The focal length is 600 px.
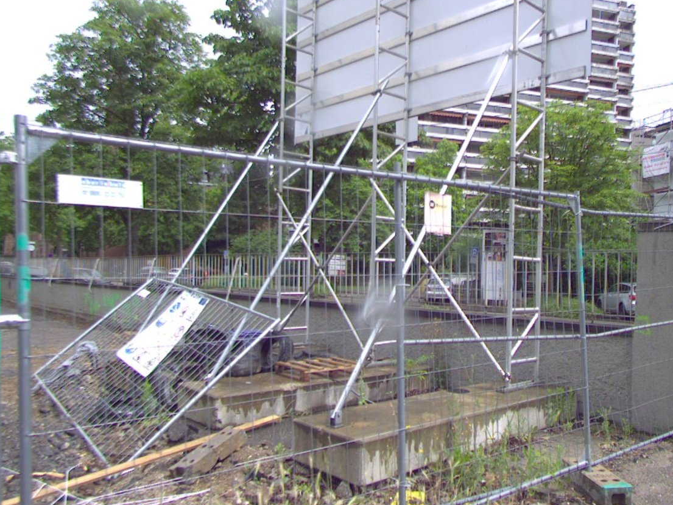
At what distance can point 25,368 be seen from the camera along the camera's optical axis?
358 inches

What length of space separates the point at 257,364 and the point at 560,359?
3277 millimetres

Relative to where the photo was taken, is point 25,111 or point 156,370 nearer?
point 25,111

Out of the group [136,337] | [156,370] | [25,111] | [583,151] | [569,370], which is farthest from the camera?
[583,151]

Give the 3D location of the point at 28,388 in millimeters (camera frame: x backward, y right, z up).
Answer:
(-7433, -3619, -1564)

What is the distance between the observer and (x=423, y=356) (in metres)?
7.72

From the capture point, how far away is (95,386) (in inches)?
289

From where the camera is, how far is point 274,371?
6791 millimetres

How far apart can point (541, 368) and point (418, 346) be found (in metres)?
1.86

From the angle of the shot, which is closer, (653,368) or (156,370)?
(653,368)

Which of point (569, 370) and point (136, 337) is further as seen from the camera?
point (136, 337)

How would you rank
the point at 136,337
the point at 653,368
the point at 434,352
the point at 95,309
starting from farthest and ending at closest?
the point at 95,309, the point at 434,352, the point at 136,337, the point at 653,368

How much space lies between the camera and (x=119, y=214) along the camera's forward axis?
89.9ft

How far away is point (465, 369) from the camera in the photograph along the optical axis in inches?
285

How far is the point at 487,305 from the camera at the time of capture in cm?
716

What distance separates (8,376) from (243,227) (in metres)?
57.3

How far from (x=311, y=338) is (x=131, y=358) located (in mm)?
3431

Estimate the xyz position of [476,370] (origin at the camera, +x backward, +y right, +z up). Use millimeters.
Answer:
(-7101, 1694, -1369)

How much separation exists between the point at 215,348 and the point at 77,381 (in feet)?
7.15

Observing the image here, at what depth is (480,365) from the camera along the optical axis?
7.02 m

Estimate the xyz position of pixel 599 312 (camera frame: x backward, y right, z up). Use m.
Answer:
(-6.02, 2.72, -0.60)

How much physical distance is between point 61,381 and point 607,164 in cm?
2670

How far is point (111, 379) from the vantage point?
756cm
